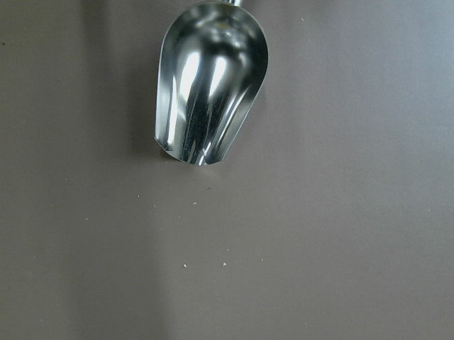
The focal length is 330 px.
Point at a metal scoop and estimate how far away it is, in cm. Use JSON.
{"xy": [213, 64], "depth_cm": 30.9}
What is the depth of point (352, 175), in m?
0.339
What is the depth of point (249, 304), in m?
0.329
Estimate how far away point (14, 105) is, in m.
0.321
